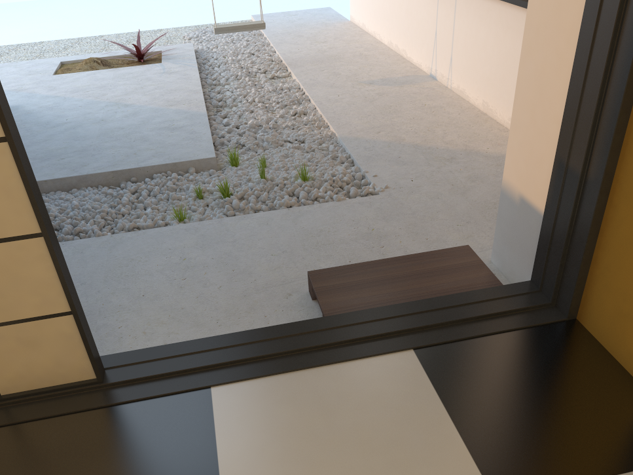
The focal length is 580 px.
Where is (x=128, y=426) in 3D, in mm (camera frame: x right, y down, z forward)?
(-551, 551, 1641)

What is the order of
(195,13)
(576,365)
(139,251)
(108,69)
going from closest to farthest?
(576,365)
(139,251)
(108,69)
(195,13)

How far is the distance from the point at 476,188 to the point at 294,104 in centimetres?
205

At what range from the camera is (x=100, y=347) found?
2168 millimetres

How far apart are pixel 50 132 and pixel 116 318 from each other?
2.40 m

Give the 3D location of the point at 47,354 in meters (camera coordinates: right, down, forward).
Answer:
(-0.81, 0.35, 1.71)

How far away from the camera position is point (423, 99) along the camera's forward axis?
179 inches

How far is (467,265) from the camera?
7.69 ft

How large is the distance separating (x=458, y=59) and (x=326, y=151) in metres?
1.40

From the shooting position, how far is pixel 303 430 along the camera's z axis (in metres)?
1.60

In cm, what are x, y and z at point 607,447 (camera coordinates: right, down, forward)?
(77, 55, 149)

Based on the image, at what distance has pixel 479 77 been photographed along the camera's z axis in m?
4.21

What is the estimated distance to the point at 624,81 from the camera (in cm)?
158

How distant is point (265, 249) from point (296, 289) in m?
0.38

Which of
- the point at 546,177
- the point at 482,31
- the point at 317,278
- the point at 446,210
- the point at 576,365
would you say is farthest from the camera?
the point at 482,31

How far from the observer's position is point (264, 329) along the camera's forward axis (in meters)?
1.99

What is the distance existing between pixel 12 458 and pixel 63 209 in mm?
1914

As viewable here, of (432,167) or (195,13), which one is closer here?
(432,167)

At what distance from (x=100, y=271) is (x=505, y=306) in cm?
177

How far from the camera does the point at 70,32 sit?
11603mm

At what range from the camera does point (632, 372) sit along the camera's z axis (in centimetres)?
171

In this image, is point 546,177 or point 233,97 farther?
point 233,97

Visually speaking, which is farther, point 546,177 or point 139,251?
point 139,251
